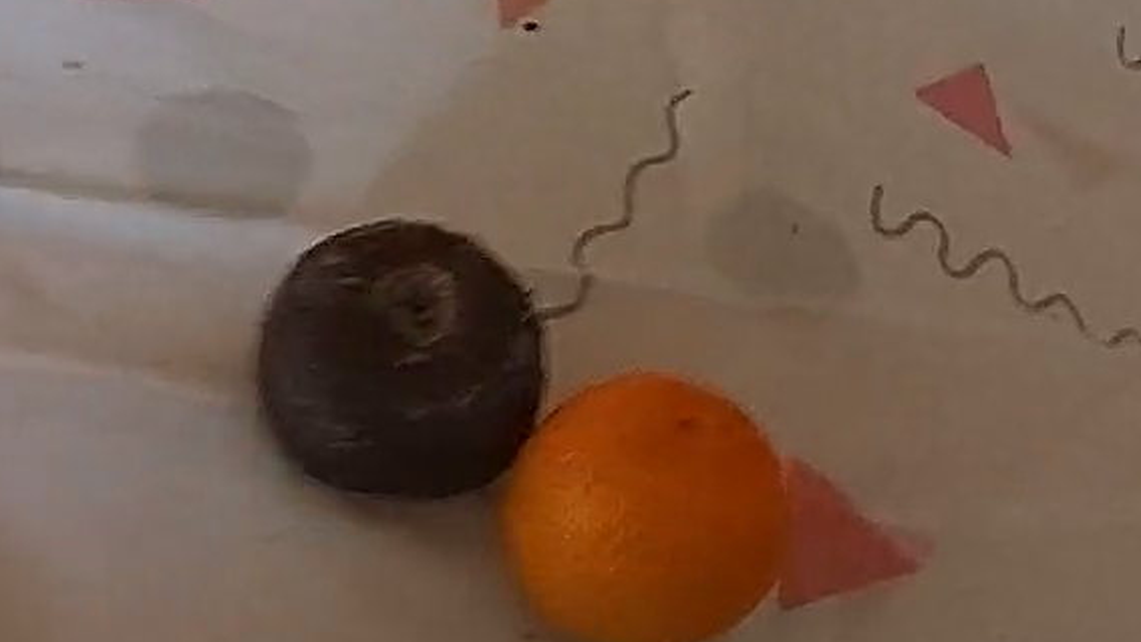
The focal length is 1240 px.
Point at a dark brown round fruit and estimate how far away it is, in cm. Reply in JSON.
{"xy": [401, 351], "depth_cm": 17.0}
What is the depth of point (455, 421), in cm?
16.7
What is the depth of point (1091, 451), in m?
0.221
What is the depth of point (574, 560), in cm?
15.5
